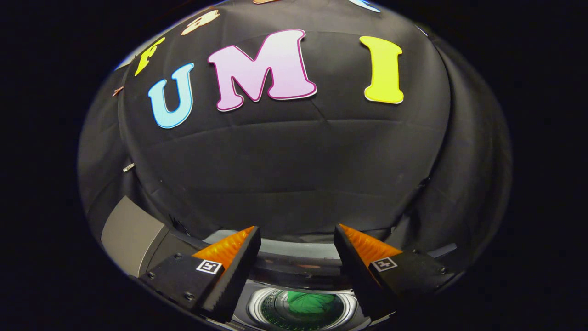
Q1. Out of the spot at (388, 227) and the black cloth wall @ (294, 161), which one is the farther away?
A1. The spot at (388, 227) is deeper.

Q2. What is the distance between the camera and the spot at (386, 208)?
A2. It's about 67.8 cm away.

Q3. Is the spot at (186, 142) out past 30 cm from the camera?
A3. yes

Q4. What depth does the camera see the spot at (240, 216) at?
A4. That's 78.7 cm.

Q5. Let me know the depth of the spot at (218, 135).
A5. Depth: 51.5 cm.

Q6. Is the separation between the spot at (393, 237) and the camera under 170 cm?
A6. yes

